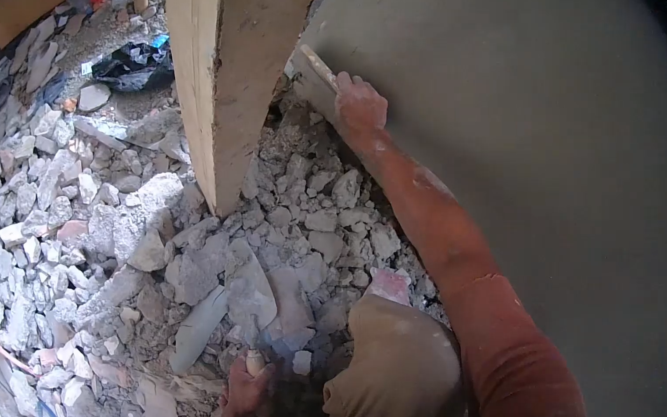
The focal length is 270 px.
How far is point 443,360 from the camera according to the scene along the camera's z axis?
0.21 meters

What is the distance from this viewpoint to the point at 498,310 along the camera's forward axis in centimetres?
21.6

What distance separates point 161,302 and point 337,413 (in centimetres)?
38.0

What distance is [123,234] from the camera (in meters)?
0.40

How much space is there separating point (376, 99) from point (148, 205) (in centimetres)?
47.7

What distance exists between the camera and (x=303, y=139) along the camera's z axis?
0.64m

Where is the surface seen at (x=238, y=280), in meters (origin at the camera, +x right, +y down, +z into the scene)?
(-0.165, 0.124, 0.441)

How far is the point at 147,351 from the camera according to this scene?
0.38 meters

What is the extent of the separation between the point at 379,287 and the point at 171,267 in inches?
19.16

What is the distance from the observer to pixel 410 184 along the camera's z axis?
37.2cm

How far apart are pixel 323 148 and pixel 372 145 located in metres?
0.29

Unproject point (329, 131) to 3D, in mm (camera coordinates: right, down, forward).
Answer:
(-9, -206, 706)

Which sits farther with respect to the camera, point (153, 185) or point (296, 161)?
point (296, 161)

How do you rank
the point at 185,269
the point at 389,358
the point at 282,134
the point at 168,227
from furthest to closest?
the point at 282,134, the point at 168,227, the point at 185,269, the point at 389,358

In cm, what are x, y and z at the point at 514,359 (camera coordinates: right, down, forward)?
(16.1, 12.1, 16.6)

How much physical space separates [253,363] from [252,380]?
0.03m

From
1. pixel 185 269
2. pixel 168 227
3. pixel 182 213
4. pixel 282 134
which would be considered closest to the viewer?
pixel 185 269

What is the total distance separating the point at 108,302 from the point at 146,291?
106mm

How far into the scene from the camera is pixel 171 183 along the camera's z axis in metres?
0.50

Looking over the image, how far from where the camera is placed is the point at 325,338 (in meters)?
0.57

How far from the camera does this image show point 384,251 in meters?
0.73

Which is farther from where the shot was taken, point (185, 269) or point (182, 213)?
point (182, 213)

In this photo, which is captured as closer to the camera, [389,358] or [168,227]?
[389,358]
